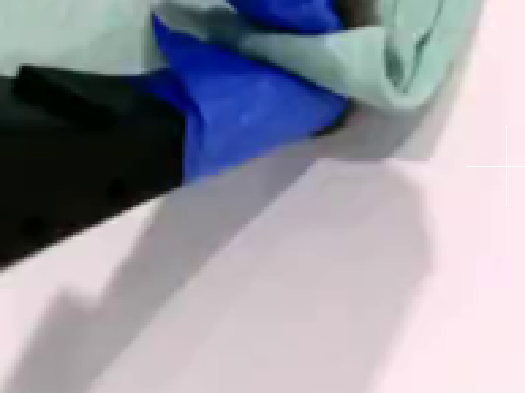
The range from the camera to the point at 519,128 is 10.1 cm.
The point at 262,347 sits 14.0 cm from the camera.
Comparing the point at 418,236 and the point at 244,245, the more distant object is the point at 244,245.
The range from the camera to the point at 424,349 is 11.1 cm.
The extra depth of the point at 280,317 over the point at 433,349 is 3.0 cm.
